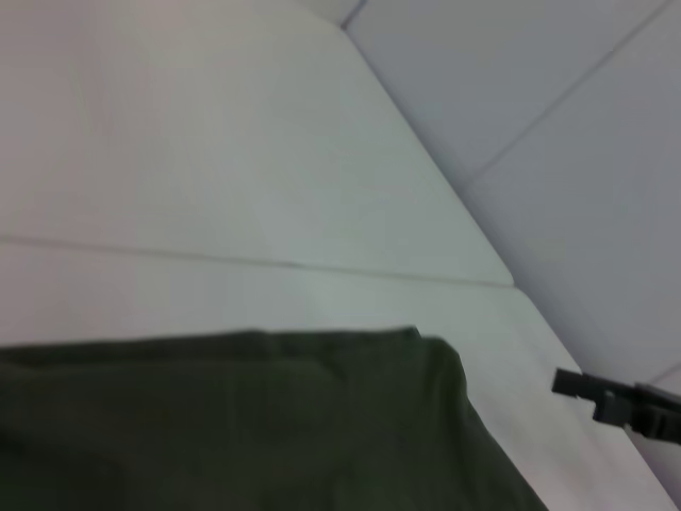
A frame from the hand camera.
How much more distant than the shirt located at [235, 427] is pixel [454, 343]? -> Roughly 274mm.
Please tell me the depth of pixel [346, 67] as seen from the camera. -> Looks like 1019mm.
Which object lies further away from the lens, pixel [136, 27] or pixel [313, 384]? -> Pixel [136, 27] sits farther back.
Now determine: pixel [64, 392] or pixel [161, 231], which is farther from the camera? -> It's pixel [161, 231].
If I'm looking through this camera, how far away is pixel [422, 78]? -> Somewhere near 1056mm.
distance pixel [161, 231] and the shirt located at [235, 427] -> Just about 159mm.
